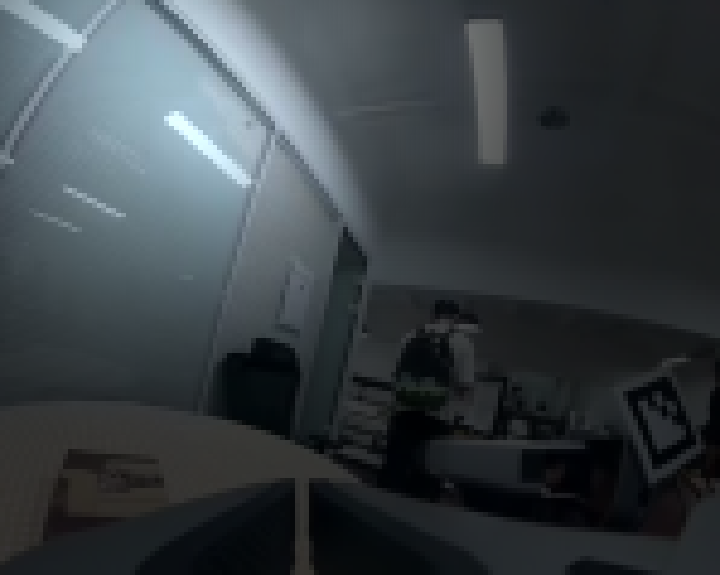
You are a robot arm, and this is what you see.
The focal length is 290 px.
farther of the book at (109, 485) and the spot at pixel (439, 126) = The spot at pixel (439, 126).
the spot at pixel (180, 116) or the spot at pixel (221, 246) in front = The spot at pixel (180, 116).
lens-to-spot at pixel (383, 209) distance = 3.64 m.
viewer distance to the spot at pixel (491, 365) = 4.49 m.
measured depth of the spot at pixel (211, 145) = 1.23 m.
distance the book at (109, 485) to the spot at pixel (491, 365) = 4.98 m.
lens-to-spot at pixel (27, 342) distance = 0.52 m.
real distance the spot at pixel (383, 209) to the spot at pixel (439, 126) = 1.18 m.
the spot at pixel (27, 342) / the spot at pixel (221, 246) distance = 0.93 m.
